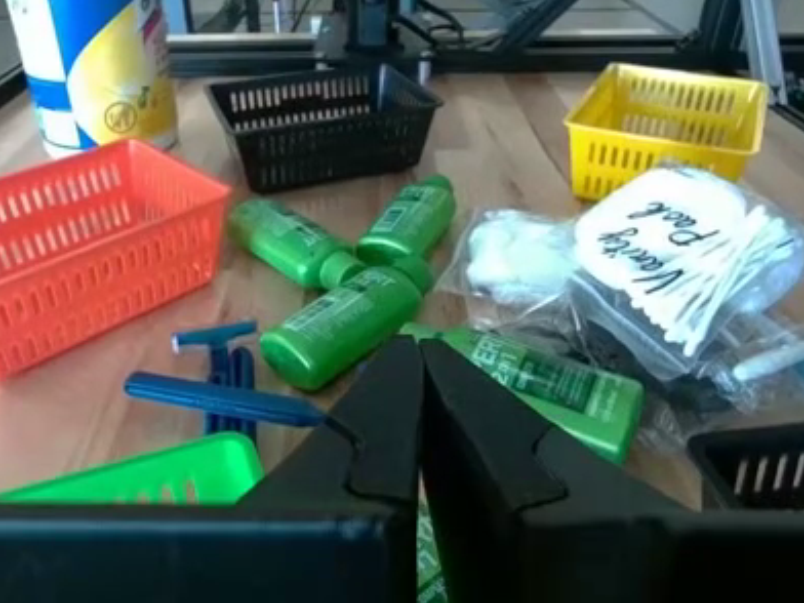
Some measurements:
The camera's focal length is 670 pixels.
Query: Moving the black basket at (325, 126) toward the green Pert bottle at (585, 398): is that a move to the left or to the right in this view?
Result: right
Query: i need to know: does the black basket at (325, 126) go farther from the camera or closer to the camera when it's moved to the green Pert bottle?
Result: closer
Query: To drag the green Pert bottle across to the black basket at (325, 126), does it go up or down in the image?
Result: up
